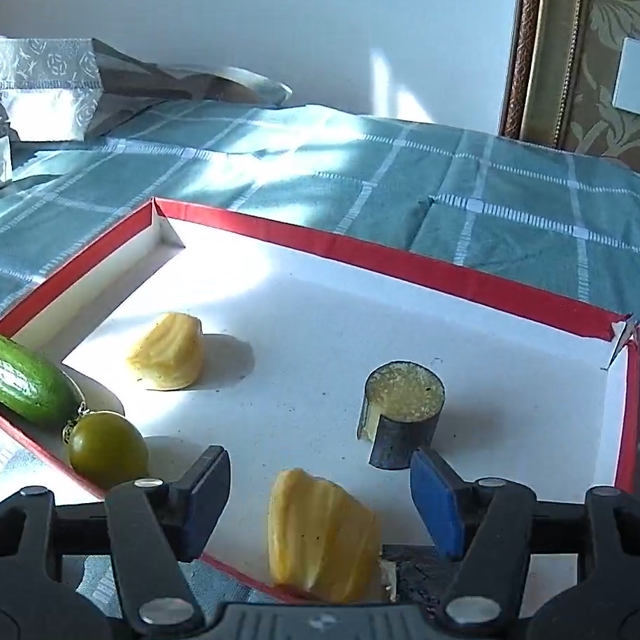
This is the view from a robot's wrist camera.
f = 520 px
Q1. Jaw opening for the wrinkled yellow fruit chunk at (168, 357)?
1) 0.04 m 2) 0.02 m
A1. 1) 0.04 m

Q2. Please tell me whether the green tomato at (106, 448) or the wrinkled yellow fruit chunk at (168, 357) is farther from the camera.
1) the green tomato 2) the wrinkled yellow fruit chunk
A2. 2) the wrinkled yellow fruit chunk

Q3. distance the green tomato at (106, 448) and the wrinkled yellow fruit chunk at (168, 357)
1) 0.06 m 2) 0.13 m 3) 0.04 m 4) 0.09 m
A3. 1) 0.06 m

